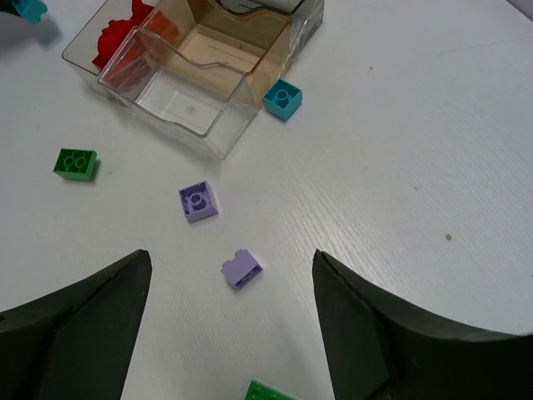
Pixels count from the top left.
the green brick at column 75, row 163 less than 160 mm from the end effector fingertips
True or false? Answer: False.
the smaller cyan brick at column 283, row 99 less than 600 mm from the end effector fingertips
True or false? Answer: True.
